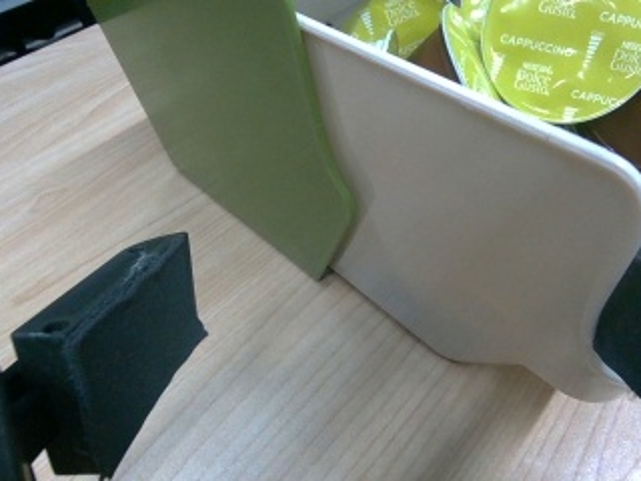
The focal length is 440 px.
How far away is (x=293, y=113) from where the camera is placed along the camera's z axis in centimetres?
11.5

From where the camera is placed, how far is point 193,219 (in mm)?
227

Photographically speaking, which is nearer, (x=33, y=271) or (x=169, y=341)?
(x=169, y=341)

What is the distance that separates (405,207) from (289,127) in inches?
1.70

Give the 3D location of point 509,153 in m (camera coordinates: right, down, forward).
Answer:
(0.030, -0.014, 0.067)

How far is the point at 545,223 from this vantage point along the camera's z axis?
0.071 meters

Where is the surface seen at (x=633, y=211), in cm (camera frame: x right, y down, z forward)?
(4.5, -0.4, 5.9)

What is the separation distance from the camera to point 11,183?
269mm

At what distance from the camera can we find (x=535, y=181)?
0.219ft

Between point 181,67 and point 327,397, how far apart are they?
12.8cm

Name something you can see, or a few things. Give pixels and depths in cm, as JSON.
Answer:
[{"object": "white side wall", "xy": [467, 219], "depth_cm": 8.5}]

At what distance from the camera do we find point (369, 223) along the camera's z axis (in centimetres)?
13.2

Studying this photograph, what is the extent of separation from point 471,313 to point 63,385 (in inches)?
3.53

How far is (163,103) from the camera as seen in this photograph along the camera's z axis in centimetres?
19.3

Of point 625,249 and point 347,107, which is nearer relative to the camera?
point 625,249

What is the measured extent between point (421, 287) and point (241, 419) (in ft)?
0.269

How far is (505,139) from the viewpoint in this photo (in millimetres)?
66

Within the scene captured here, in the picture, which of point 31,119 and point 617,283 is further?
point 31,119
